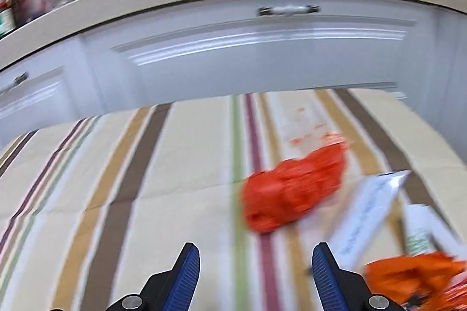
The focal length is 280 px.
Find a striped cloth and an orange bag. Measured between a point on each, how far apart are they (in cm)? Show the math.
Striped cloth: at (83, 208), depth ≈ 25.5 cm
Orange bag: at (277, 196), depth ≈ 19.8 cm
Difference in the image plane ≈ 20.3 cm
Depth difference = 25.5 - 19.8 = 5.7 cm
Total distance = √(difference in the image plane² + depth difference²) = √(20.3² + 5.7²) = 21.1 cm
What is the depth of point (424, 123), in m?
0.335
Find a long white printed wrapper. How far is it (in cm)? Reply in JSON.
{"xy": [371, 204], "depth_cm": 20.4}
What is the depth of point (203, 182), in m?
0.271
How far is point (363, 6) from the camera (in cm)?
46.2
